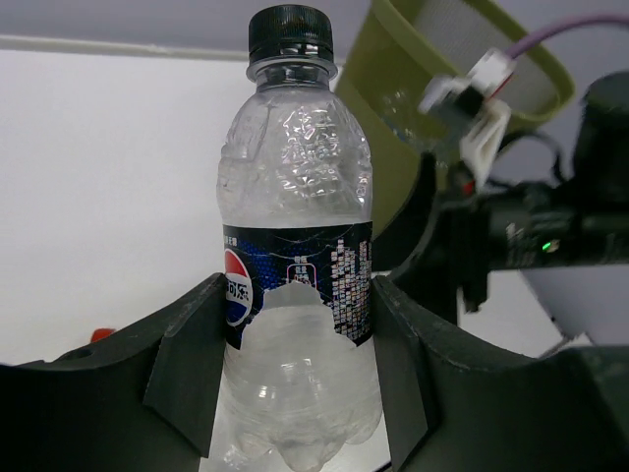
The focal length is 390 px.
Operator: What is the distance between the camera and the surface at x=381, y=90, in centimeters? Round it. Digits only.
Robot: 43
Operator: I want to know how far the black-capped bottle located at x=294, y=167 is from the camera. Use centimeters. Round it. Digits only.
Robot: 12
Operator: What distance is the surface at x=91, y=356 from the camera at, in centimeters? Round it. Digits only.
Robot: 7
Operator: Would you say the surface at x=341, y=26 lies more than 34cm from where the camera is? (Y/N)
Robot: Y
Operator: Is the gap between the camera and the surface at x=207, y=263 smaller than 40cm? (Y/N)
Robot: N
